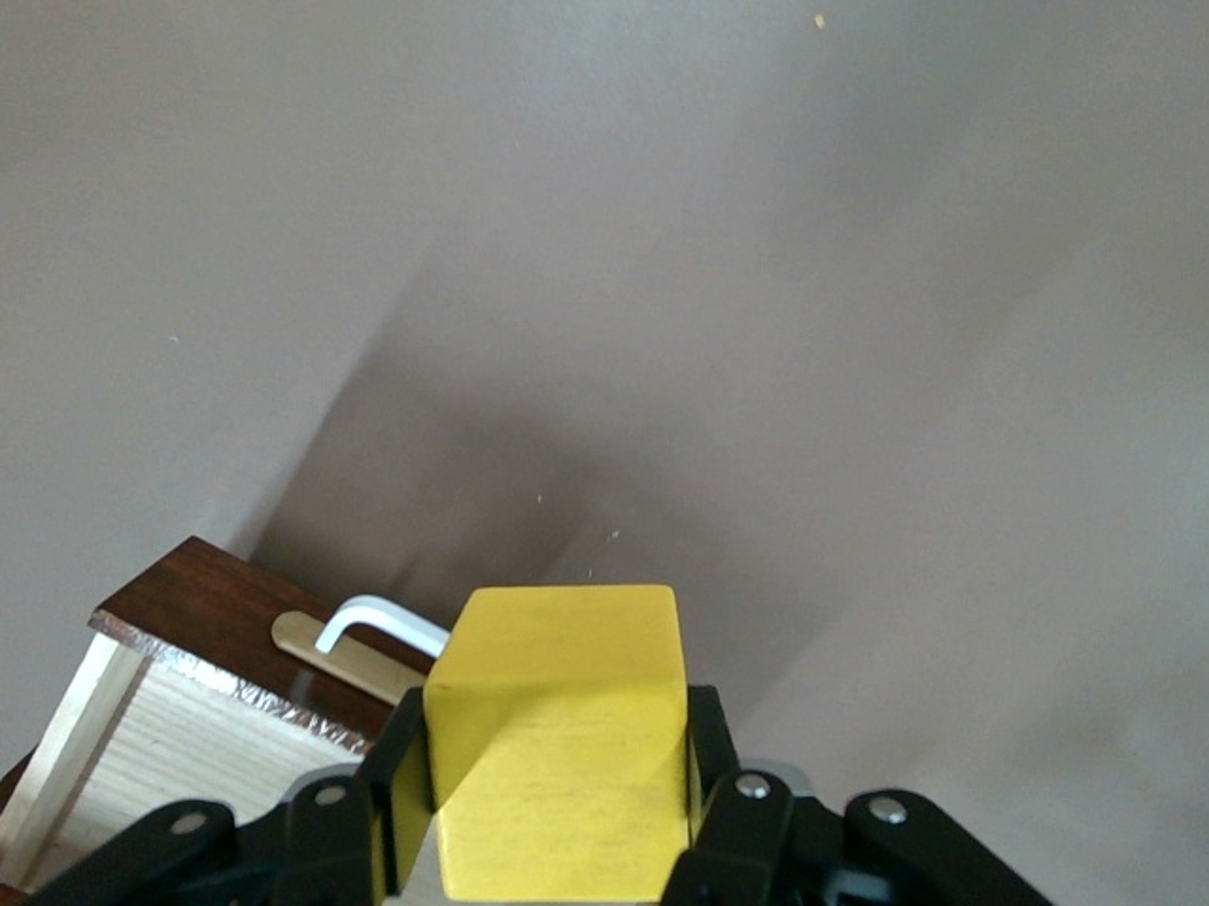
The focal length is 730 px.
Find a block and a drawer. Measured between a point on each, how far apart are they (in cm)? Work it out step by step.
Block: pixel (554, 729), depth ≈ 13.8 cm
Drawer: pixel (170, 746), depth ≈ 36.9 cm
Gap in the image plane ≈ 23.4 cm
Depth gap = 36.9 - 13.8 = 23.1 cm
Straight-line distance = √(gap in the image plane² + depth gap²) = √(23.4² + 23.1²) = 32.9 cm
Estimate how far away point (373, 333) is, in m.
0.427
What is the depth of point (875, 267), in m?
0.424
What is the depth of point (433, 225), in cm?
40.9
